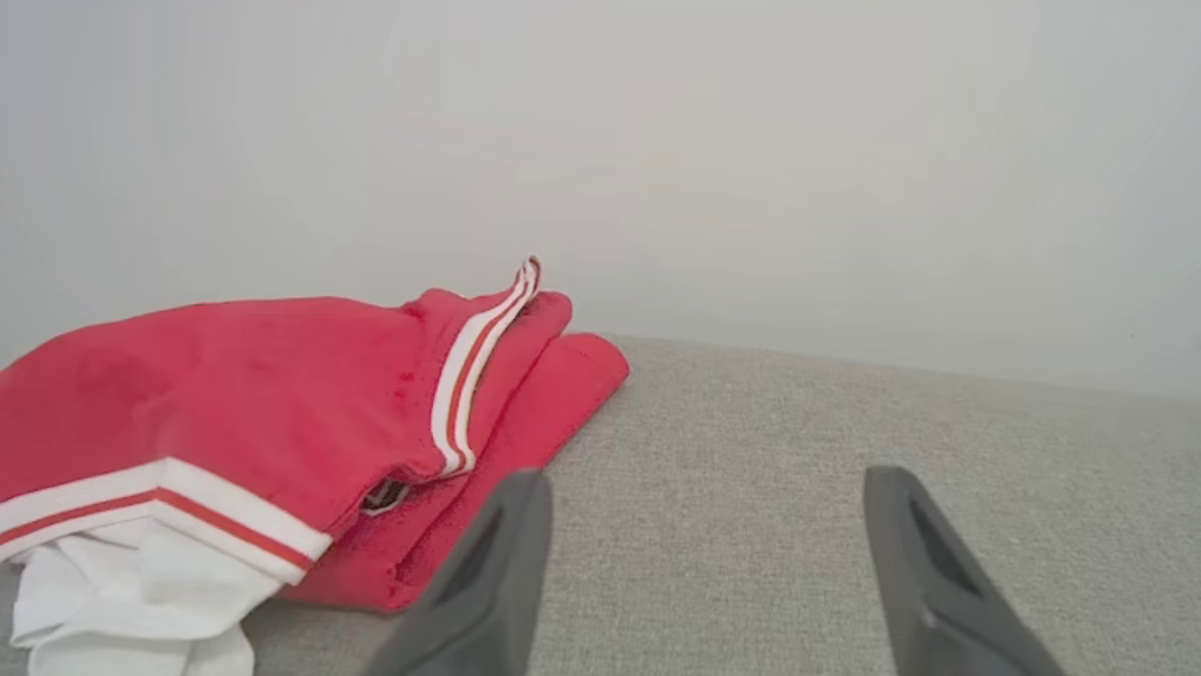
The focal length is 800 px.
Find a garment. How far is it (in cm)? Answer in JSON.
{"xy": [222, 430], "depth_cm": 23.7}
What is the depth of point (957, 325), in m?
0.711
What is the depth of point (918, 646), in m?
0.081
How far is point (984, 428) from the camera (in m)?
0.400
